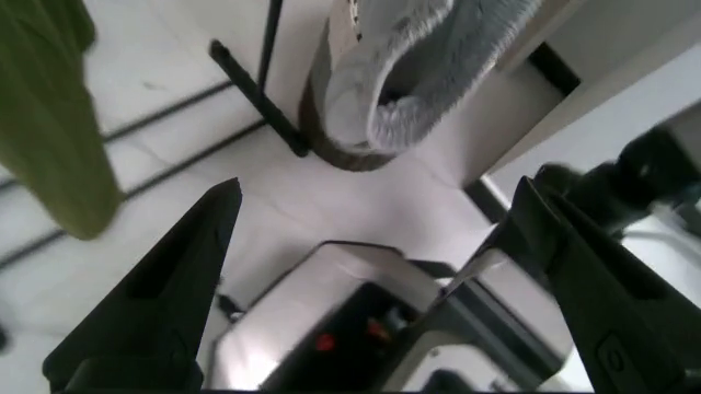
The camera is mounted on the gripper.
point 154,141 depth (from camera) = 85cm.
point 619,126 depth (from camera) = 79cm.
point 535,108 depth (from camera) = 140cm.
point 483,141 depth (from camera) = 122cm.
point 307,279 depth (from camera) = 60cm.
